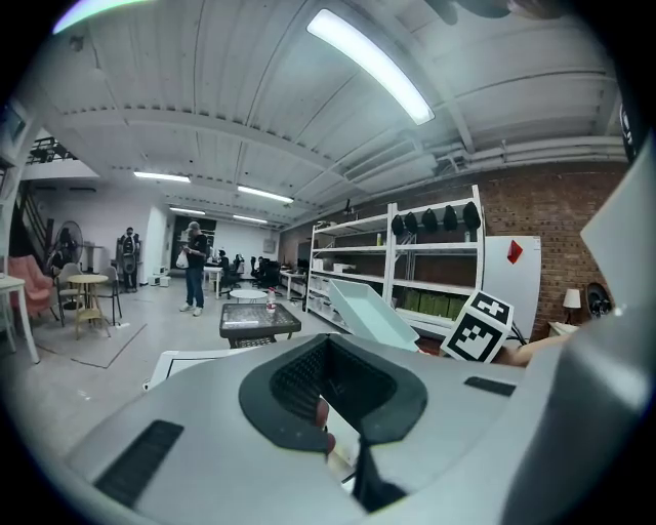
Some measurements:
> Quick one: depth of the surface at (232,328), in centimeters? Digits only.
93
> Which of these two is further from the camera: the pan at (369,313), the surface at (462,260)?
surface at (462,260)
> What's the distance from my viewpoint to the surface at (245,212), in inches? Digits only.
199
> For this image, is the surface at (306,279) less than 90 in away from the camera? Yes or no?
No.
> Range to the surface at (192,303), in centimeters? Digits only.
246
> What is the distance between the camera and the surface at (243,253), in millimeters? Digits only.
5608
